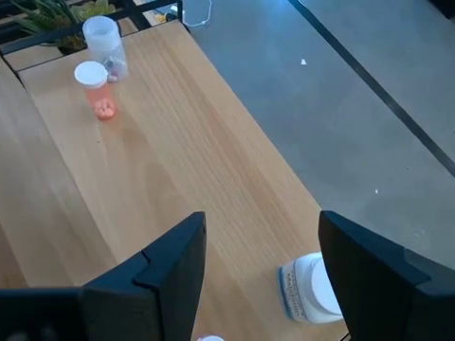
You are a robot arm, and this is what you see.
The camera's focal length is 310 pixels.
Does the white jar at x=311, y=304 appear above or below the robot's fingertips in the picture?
Below.
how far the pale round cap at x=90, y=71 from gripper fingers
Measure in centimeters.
Approx. 24.1 centimeters.
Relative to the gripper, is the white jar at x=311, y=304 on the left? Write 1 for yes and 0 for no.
0
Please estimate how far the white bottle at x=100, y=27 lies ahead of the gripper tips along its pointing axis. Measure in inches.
Approx. 8.9 inches.
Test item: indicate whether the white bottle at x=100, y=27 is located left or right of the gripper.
Left.
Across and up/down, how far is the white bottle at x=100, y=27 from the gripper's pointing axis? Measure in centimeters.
Left by 14.4 centimeters, up by 8.2 centimeters.
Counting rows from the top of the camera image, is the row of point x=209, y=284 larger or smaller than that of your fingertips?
Larger.
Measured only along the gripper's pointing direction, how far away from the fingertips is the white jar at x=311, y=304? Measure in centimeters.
Approx. 7.2 centimeters.
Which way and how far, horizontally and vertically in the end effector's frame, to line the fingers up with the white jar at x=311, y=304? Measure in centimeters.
Right by 4.0 centimeters, down by 10.6 centimeters.
